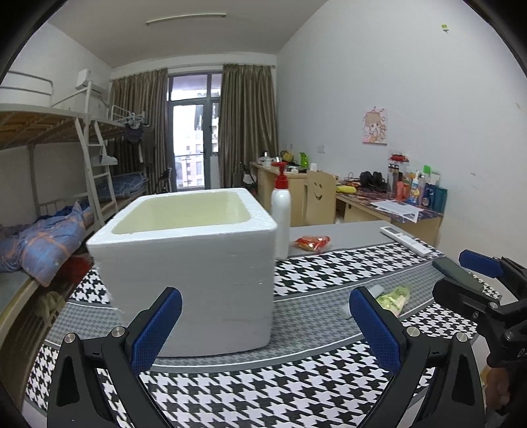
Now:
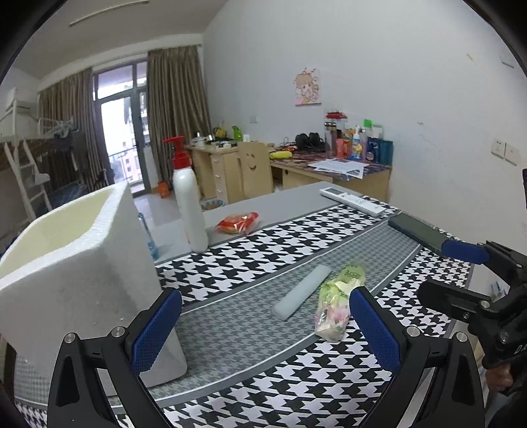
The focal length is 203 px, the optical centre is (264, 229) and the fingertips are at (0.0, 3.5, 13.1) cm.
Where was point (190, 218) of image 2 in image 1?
[282, 231]
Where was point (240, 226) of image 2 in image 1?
[316, 245]
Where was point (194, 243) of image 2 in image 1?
[279, 252]
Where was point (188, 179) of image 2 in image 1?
[286, 199]
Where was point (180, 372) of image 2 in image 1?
[261, 345]
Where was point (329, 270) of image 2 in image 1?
[382, 290]
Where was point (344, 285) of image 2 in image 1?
[394, 300]
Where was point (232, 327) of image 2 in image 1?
[307, 317]
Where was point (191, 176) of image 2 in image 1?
[288, 196]
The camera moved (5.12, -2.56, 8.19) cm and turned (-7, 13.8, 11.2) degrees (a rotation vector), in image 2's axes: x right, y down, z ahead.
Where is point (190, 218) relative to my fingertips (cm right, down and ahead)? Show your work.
Same point in image 1: (282, 231)
Lens distortion: too large to triangulate
Depth ≈ 30.7 cm
Right of the camera ≈ -11.9 cm
Down from the camera ≈ -1.8 cm
From the fingertips = (right, down, depth) - fingertips = (-11.9, -1.8, 30.7) - (0.0, 3.5, 13.1) = (-11.9, -5.3, 17.6) cm
Is that point where the fingertips would close? no
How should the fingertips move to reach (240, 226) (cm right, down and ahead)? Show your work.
Same point in image 1: (316, 245)
Lens distortion: small
Without the rotation = (316, 245) rotated by (7, -13.8, -11.2) degrees = (266, 215)
Shift in x = 266 - 240 = 26 px
Pixels from centre = 266 - 264 = 2 px
Depth = (focal length * move right - pixels from centre * move ahead) / shift = (203 * 5.12 - 2 * 8.19) / 26 = (1039.36 - 16.38) / 26 = 1022.98 / 26 = 39.3 cm
Right of the camera = (x - centre x) * depth / focal length = (240 - 264) * 39.3 / 203 = -4.6 cm
Down from the camera = (y - centre y) * depth / focal length = (226 - 229) * 39.3 / 203 = -0.6 cm
From the fingertips = (right, down, depth) - fingertips = (-4.6, -0.6, 39.3) - (0.0, 3.5, 13.1) = (-4.6, -4.1, 26.2) cm
Is that point where the fingertips would close? no
